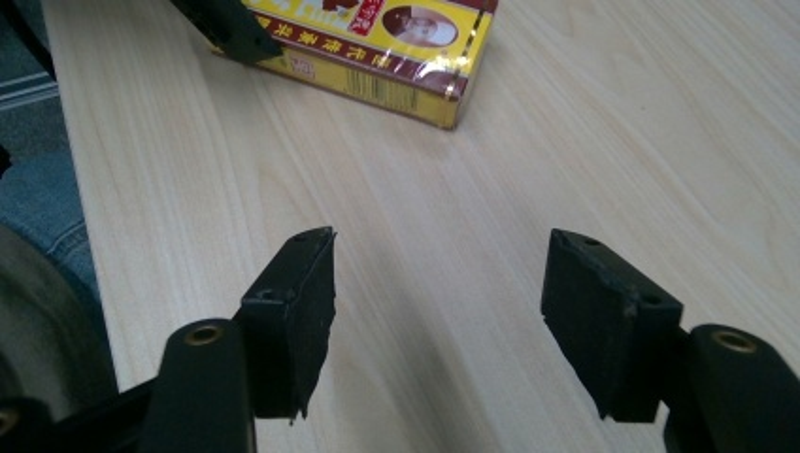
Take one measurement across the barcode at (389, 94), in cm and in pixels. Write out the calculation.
Real span ≈ 3.1 cm
Edge pixels: (347, 82), (416, 102)
Span in pixels = √((416 − 347)² + (102 − 82)²) = 72 px
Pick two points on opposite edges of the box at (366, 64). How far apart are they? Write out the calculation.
Real span ≈ 9.8 cm
Edge pixels: (259, 64), (478, 64)
Span in pixels = 478 − 259 = 219 px
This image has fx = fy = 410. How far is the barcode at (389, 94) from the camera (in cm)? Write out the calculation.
Depth = focal length × real span ÷ span in pixels = 410 × 3.1 ÷ 72 = 17.7 cm
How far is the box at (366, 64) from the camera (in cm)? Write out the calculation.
Depth = focal length × real span ÷ span in pixels = 410 × 9.8 ÷ 219 = 18.3 cm
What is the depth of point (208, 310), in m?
0.15
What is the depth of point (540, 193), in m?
0.17
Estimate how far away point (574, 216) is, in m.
0.17
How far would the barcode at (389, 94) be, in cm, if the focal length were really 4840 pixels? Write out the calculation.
Depth = focal length × real span ÷ span in pixels = 4840 × 3.1 ÷ 72 = 208.4 cm
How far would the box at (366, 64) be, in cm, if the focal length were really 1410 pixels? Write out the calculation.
Depth = focal length × real span ÷ span in pixels = 1410 × 9.8 ÷ 219 = 63.1 cm
